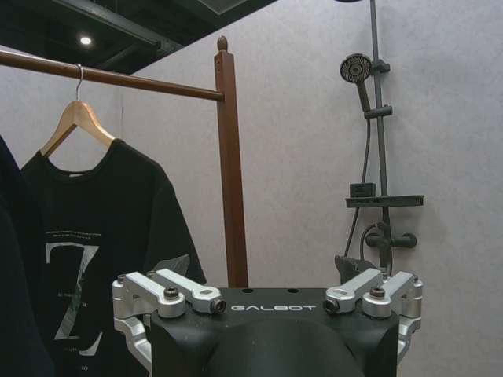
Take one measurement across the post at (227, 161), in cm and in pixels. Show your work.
True size ≈ 4.9 cm
Edge pixels: (220, 162), (240, 161)
Apparent size = √((240 - 220)² + (162 - 161)²) = 20 px
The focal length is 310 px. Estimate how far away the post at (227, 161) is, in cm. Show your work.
Distance from the camera = focal length · true size / apparent size = 310 · 4.9 / 20 = 76.0 cm
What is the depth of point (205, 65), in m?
1.93
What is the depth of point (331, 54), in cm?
143.7
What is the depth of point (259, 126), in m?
1.69
